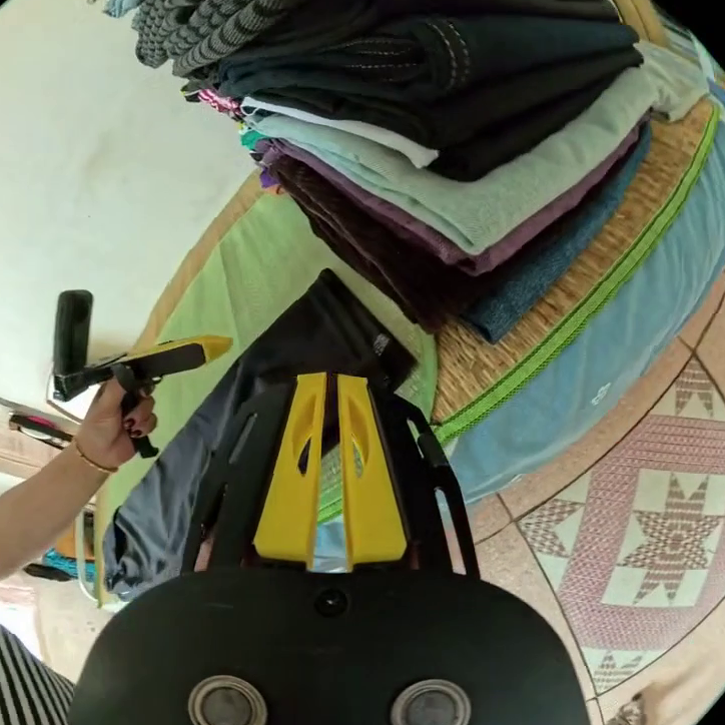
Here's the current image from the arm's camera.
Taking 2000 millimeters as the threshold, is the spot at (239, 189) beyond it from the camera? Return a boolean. False
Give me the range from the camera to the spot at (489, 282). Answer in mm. 155
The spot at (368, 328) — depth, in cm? 25.0
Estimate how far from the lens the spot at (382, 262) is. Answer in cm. 17.0
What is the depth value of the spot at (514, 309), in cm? 16.3
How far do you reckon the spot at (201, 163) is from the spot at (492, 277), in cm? 93.2
